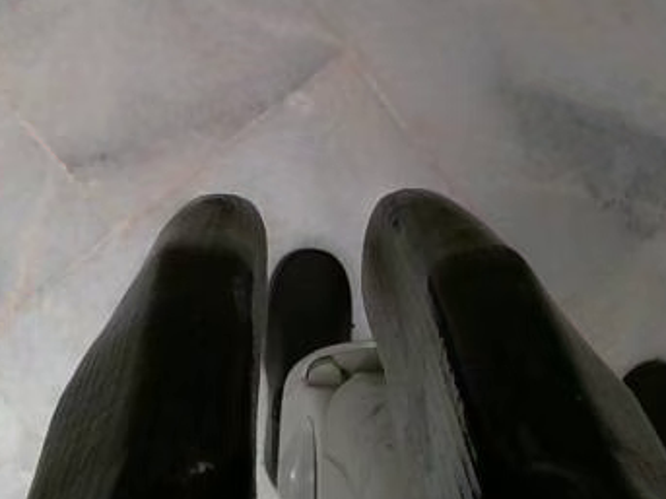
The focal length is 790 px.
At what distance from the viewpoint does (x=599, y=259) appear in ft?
2.255

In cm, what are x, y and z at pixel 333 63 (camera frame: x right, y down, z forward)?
(0.0, -15.6, 65.3)

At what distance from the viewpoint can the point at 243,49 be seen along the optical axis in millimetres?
644

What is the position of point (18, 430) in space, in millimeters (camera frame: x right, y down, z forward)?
(-256, 147, 638)

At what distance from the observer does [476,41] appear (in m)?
0.665

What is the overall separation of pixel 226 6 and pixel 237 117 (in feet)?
0.309

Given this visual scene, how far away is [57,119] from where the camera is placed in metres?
0.631

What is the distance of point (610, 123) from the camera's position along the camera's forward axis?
2.241 ft

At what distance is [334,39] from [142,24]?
0.162 meters

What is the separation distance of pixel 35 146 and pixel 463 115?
358mm

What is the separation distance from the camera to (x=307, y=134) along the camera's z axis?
0.653 m

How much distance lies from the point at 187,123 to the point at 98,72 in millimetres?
86

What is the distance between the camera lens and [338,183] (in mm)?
658

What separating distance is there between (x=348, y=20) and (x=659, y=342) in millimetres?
375

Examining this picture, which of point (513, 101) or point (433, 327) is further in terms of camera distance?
point (513, 101)

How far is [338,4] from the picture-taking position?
651 mm

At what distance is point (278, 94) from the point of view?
64.9 centimetres

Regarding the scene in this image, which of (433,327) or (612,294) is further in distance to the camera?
(612,294)

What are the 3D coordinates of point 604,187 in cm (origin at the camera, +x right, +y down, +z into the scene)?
(22.7, -5.4, 68.5)

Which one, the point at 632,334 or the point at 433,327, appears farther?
the point at 632,334

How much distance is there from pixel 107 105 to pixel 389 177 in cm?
24.2
